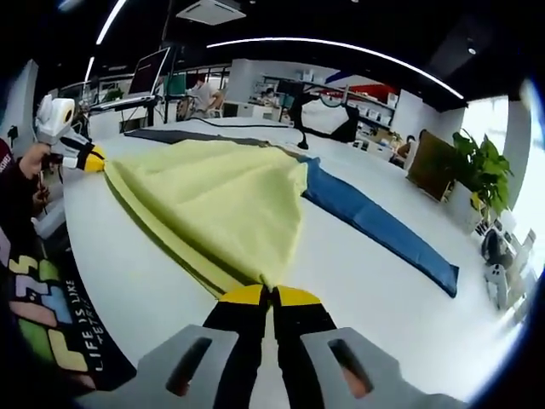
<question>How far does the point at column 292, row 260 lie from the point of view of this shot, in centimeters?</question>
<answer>16.1 cm</answer>
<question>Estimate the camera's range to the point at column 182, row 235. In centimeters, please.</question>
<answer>15.3 cm</answer>
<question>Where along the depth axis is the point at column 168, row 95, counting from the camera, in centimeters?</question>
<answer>142.9 cm</answer>
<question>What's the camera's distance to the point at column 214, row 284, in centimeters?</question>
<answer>12.4 cm</answer>
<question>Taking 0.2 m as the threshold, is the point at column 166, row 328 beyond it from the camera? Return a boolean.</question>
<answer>False</answer>
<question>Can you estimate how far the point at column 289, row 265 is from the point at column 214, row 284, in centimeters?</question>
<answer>6.8 cm</answer>
